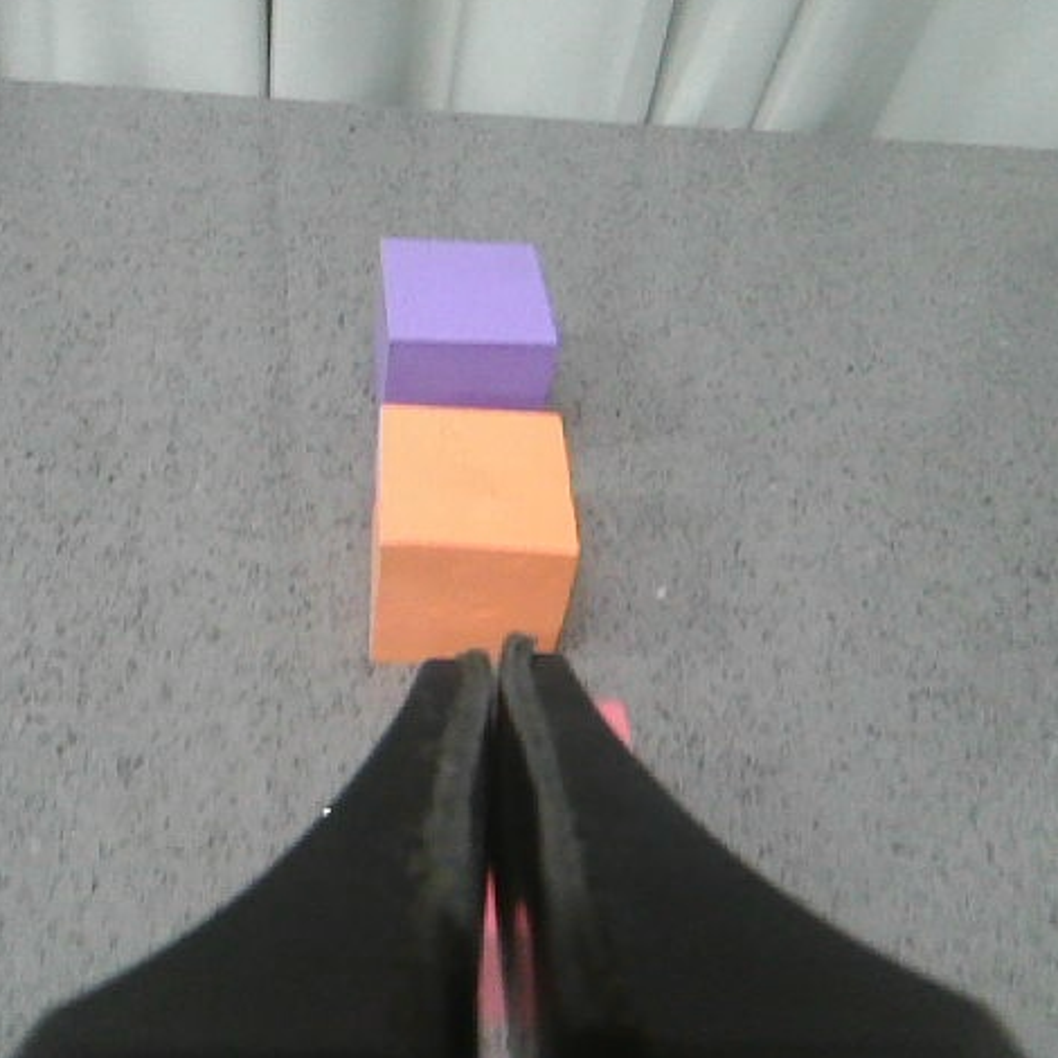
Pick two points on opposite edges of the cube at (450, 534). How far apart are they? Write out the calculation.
Physical size ≈ 6.0 cm
Edges: (374, 532), (576, 539)
Size in the image = √((576 − 374)² + (539 − 532)²) = 202 px
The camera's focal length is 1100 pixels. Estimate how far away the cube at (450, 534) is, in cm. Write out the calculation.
Distance = focal length × physical size / size in the image = 1100 × 6.0 / 202 = 32.7 cm
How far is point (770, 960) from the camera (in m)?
0.07
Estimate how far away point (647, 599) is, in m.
0.39
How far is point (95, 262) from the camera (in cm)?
48.8
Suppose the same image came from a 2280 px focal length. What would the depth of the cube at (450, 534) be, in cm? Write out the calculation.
Distance = focal length × physical size / size in the image = 2280 × 6.0 / 202 = 67.7 cm
